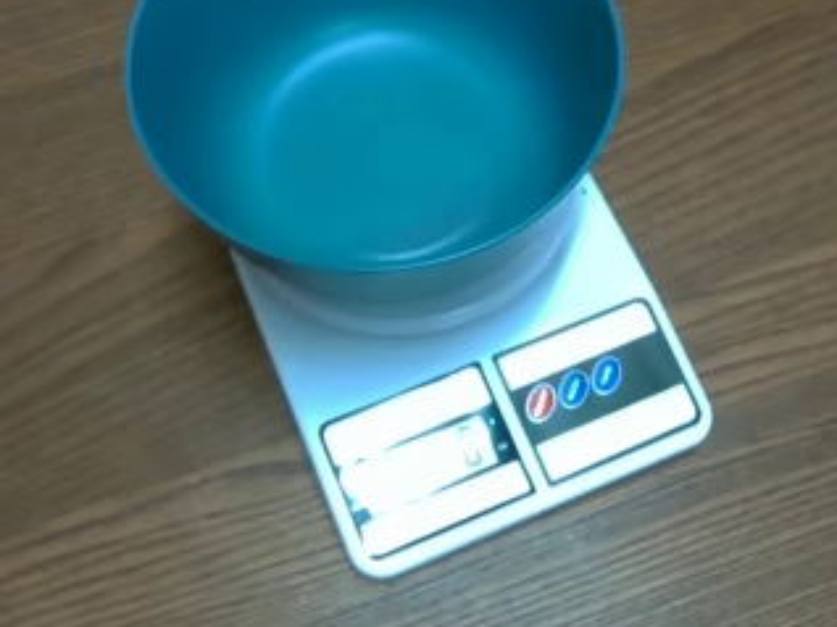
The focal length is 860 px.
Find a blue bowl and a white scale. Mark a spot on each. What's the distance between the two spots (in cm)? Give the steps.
Blue bowl: at (377, 77), depth ≈ 35.0 cm
White scale: at (496, 404), depth ≈ 33.1 cm
Offset across the image ≈ 14.2 cm
Depth offset = 35.0 − 33.1 = 1.9 cm
Straight-line distance = √(offset across the image² + depth offset²) = √(14.2² + 1.9²) = 14.3 cm
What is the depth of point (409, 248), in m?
0.335
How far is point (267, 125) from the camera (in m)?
0.340
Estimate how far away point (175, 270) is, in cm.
37.0
